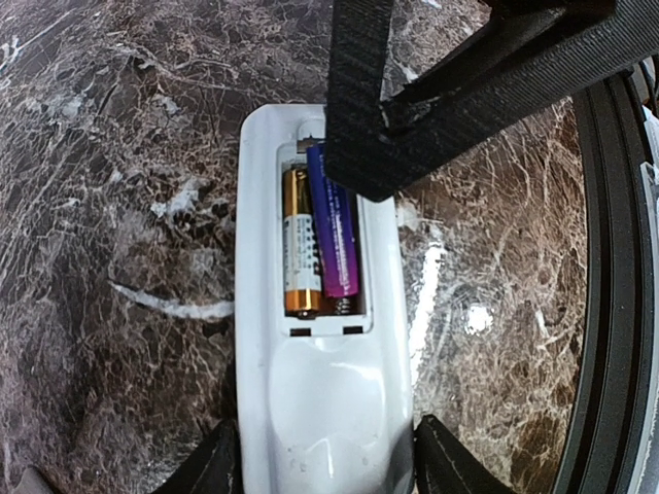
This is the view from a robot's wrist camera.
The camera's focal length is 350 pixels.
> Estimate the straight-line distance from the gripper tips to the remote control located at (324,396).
Right now, the remote control located at (324,396) is 19 millimeters from the gripper tips.
